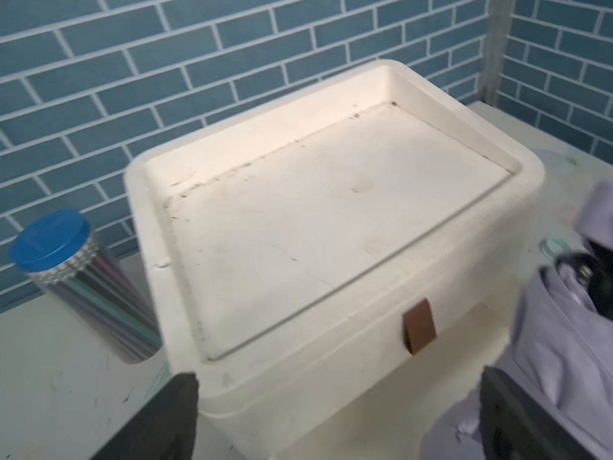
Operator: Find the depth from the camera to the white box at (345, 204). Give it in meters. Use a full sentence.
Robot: The white box at (345, 204) appears at a camera distance of 0.253m.
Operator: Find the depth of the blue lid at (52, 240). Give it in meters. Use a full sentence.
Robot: The blue lid at (52, 240) appears at a camera distance of 0.333m.
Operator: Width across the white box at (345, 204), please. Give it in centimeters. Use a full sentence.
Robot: The real width of the white box at (345, 204) is roughly 26.5cm.
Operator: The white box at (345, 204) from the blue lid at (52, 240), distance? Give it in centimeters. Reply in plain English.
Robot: Straight-line distance, the white box at (345, 204) to the blue lid at (52, 240): 29.8cm.
